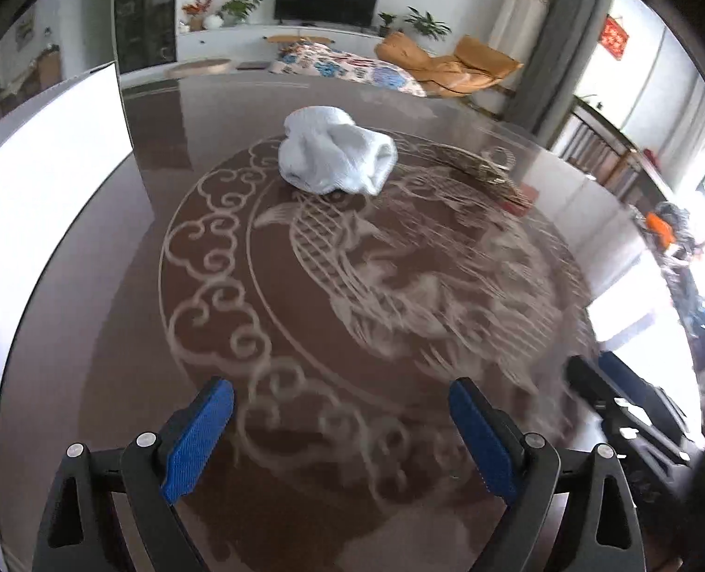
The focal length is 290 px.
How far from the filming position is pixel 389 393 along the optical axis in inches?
5.17

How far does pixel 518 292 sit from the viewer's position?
19.0 centimetres

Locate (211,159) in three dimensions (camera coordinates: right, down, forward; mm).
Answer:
(-117, -109, 205)

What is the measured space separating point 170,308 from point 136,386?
0.05 metres

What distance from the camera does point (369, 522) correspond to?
0.10 metres

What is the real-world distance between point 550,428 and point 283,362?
0.17 metres

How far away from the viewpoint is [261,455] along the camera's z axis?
0.10 meters

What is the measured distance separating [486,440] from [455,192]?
220 mm

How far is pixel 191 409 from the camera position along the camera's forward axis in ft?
0.26

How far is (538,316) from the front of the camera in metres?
0.18

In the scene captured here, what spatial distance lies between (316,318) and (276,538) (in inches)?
4.36

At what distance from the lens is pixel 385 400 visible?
12.9 centimetres

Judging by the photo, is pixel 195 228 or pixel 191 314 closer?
pixel 191 314

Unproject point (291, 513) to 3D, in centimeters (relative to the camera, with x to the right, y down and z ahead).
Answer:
(-2.5, 9.6, 9.2)

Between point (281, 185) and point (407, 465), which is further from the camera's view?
point (281, 185)

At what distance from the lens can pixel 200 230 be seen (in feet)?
0.53

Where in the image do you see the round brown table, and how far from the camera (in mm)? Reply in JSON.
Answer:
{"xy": [112, 304], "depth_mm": 123}

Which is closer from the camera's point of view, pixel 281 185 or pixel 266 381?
pixel 266 381

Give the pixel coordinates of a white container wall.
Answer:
(42,202)
